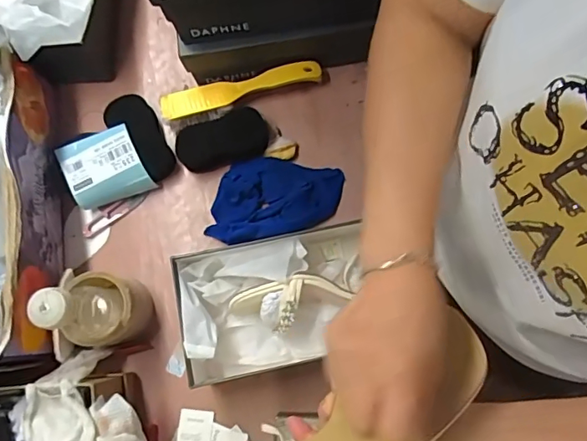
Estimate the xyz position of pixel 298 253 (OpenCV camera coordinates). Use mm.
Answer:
(7, 39, 596)

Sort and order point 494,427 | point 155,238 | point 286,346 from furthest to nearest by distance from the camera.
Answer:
1. point 155,238
2. point 286,346
3. point 494,427

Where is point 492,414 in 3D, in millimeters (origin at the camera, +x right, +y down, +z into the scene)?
(148, 144, 361)

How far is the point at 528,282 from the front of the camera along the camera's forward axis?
0.34 meters

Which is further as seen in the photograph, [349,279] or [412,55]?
[349,279]

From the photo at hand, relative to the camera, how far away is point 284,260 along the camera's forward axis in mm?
592

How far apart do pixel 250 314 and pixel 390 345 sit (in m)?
0.34

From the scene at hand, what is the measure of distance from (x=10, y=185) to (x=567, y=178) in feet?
1.81

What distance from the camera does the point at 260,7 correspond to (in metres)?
0.57

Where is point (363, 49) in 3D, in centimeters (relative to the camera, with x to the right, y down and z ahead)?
(9.6, -23.4, 67.4)

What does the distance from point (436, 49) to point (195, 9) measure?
0.33m

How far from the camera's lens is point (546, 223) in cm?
28.6

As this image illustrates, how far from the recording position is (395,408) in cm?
29.3

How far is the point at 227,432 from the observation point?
619mm

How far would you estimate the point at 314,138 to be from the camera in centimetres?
71.0

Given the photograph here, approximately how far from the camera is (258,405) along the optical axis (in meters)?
0.63

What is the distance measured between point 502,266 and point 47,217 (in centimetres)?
54.6

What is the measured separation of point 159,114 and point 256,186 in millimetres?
178

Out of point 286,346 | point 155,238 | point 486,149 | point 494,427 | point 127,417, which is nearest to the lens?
point 486,149

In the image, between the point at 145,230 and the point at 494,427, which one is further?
the point at 145,230

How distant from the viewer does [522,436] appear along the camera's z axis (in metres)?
0.35

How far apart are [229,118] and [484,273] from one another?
0.39m

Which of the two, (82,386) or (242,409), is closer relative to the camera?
(82,386)
